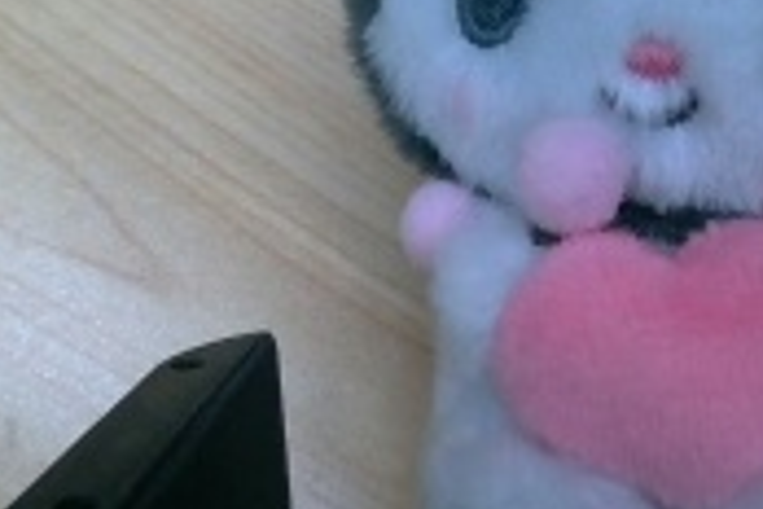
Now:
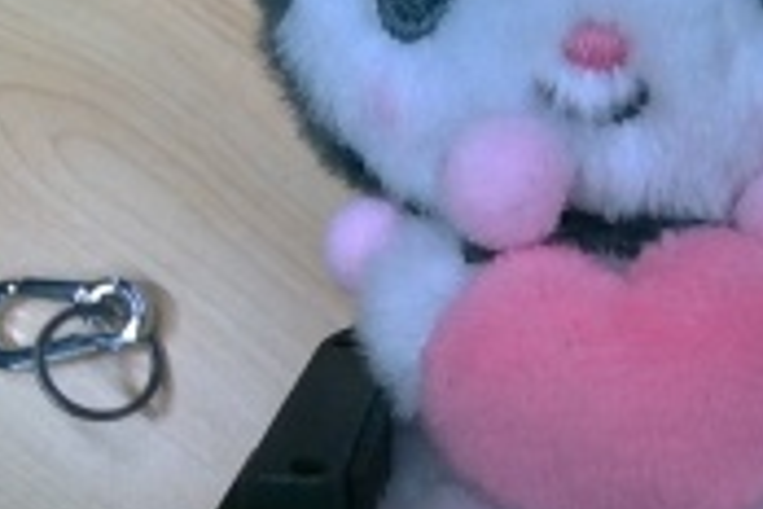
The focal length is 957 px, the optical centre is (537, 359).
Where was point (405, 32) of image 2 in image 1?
moved
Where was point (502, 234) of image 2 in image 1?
moved
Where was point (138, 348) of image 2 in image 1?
out of view
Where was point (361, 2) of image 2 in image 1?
moved
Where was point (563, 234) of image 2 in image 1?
moved
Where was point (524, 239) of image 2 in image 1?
moved
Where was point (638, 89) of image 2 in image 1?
moved
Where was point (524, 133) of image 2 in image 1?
moved
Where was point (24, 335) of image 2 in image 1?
out of view
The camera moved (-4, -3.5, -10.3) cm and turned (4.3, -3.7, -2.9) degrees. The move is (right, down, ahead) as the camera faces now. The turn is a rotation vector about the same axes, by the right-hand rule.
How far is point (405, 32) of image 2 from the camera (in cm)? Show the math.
In image 1: it moved, so can't triangulate
Depth ≈ 6.5 cm
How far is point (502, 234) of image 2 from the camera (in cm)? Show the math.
In image 1: it moved, so can't triangulate
Depth ≈ 6.2 cm
